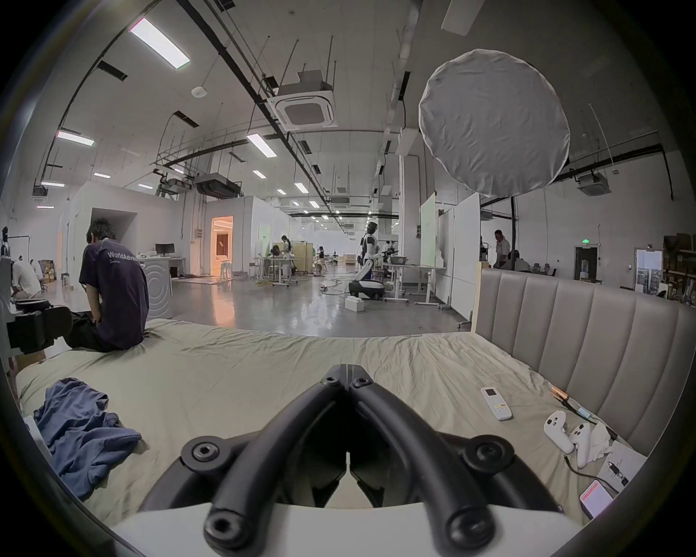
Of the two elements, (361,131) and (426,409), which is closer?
(426,409)

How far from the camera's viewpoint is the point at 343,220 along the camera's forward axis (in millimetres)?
7200

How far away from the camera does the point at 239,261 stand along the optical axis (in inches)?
259.54

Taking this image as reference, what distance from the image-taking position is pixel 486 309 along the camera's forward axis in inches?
33.99

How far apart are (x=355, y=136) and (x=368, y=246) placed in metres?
4.252

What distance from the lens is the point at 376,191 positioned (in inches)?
284.98

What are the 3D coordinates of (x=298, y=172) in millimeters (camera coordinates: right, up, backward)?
(-1819, 3881, -6768)

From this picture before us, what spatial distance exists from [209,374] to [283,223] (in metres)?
7.462

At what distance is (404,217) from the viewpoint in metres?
5.689

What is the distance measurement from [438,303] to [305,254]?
4.768 metres

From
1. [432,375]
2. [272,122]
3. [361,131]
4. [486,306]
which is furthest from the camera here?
[361,131]

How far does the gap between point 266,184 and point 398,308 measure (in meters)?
6.882

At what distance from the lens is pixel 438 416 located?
415mm

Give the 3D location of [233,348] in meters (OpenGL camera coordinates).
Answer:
(-0.485, -0.296, -0.758)

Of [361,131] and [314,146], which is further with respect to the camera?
[314,146]

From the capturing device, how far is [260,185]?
705.7 centimetres

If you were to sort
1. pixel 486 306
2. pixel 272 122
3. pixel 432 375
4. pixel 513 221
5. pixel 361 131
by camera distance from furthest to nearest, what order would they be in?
pixel 361 131 → pixel 272 122 → pixel 513 221 → pixel 486 306 → pixel 432 375

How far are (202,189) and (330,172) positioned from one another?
4773mm

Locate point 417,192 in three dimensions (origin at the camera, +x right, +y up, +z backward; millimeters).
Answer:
(2078, 2599, -5626)

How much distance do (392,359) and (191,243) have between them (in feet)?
25.657

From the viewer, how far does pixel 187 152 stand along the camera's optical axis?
450.7 centimetres

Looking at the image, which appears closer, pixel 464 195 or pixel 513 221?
pixel 513 221

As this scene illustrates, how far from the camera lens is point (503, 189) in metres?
0.872
